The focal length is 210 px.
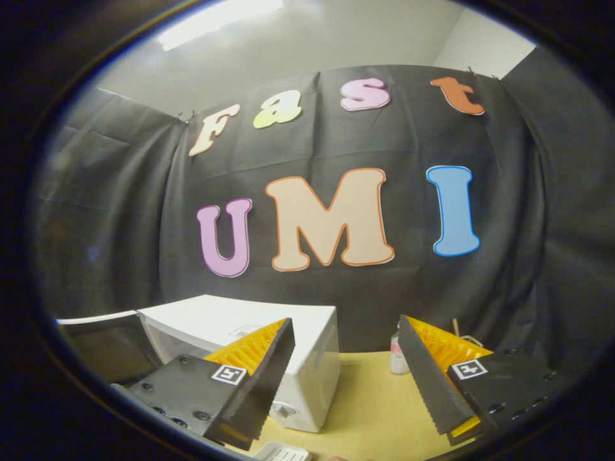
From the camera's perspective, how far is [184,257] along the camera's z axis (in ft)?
2.665

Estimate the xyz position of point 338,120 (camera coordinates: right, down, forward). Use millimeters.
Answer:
(95, -459, 649)

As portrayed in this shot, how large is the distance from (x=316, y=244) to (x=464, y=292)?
0.498m

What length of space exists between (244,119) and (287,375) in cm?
103.4

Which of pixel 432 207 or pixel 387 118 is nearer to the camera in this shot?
pixel 432 207

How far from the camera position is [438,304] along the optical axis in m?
0.496

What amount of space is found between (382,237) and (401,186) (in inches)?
7.35

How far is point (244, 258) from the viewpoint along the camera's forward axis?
2.269 ft

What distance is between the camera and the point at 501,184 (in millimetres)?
446

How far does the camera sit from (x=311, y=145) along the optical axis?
65.4 centimetres

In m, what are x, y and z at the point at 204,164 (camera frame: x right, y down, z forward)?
(-0.496, -0.343, 0.836)

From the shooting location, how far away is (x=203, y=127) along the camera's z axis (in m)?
0.914

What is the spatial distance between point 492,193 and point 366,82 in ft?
2.390

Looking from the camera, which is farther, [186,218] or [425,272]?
[186,218]

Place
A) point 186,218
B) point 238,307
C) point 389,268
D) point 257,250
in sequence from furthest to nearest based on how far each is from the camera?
point 186,218, point 257,250, point 389,268, point 238,307

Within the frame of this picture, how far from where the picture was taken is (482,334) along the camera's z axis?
0.434m

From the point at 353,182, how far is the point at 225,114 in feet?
2.771

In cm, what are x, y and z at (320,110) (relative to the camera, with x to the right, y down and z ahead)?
(2.8, -53.3, 68.0)

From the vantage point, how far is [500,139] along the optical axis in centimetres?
44.4

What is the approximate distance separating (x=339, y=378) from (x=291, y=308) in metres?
0.264

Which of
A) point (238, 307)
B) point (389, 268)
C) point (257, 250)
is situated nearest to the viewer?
point (238, 307)

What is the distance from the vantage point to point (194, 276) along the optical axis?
0.781 metres
